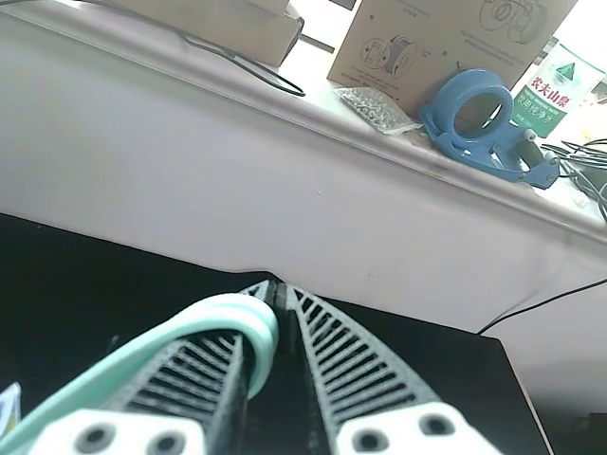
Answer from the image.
(1) Compute the depth of the point at (224, 226) in camera coordinates. Answer in metres.
Solution: 0.544 meters.
(2) Compute the depth of the point at (206, 229) in camera coordinates. Answer in metres.
Solution: 0.546 meters.
(3) Compute the depth of the point at (256, 138) in camera coordinates. Answer in metres.
Solution: 0.470 meters.
